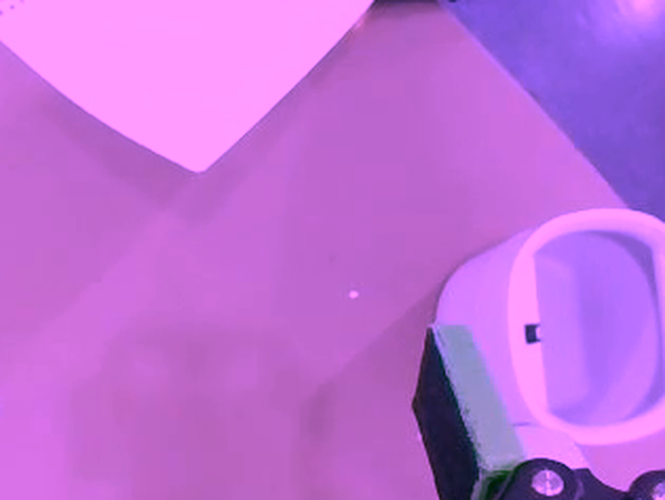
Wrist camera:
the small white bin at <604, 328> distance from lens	21 inches
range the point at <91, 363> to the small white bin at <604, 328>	14 inches
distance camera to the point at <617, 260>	19 inches
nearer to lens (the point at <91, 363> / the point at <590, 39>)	the point at <91, 363>
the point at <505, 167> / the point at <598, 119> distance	46 inches
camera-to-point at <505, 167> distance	23 inches
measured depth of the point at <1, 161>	20 inches
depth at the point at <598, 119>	64 inches
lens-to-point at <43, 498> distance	19 inches
